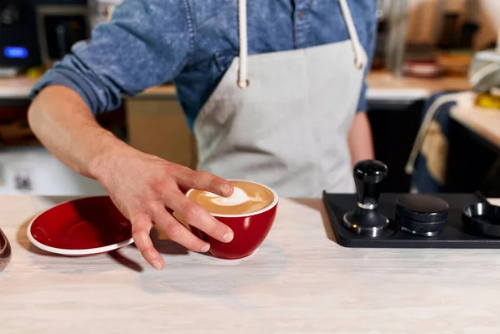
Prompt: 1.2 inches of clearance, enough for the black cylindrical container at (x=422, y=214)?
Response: Nope

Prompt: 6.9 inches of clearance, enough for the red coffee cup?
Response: Yep

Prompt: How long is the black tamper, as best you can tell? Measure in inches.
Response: 3.7

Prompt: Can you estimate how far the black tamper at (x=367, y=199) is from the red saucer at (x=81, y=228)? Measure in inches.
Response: 14.2

